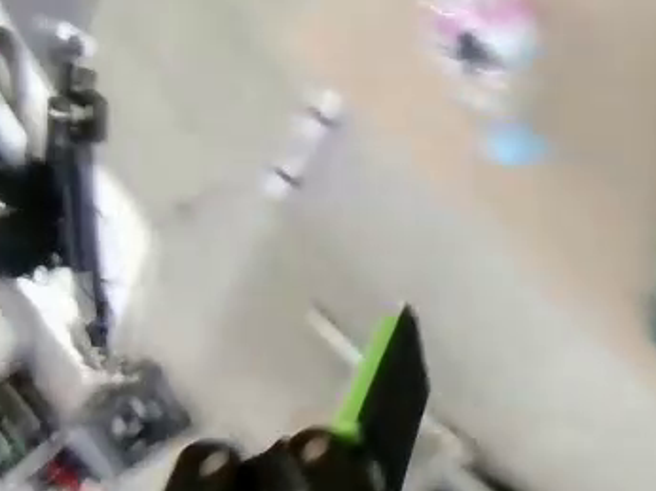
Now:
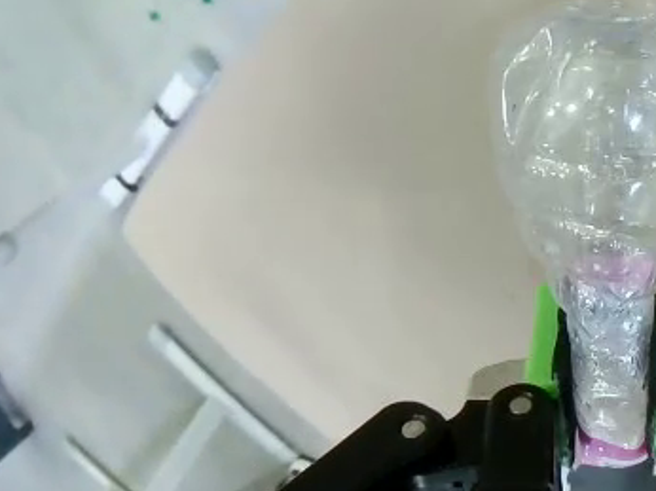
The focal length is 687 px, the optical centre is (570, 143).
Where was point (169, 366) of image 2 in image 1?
[324, 345]
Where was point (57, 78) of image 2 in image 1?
[227, 93]
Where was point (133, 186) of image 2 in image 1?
[295, 181]
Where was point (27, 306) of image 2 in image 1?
[194, 302]
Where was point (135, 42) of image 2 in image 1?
[294, 56]
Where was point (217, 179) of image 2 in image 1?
out of view
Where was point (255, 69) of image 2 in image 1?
out of view
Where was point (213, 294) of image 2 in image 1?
[337, 63]
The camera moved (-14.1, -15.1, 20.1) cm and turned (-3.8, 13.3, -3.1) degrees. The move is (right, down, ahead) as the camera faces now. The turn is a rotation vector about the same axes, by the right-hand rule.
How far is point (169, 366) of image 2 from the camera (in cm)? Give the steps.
Match in image 1: (324, 345)
Lens distortion: too large to triangulate
Depth by eye ≈ 152.9 cm
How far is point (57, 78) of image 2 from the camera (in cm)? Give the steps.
Match in image 1: (227, 93)
Lens distortion: too large to triangulate
Depth by eye ≈ 118.4 cm
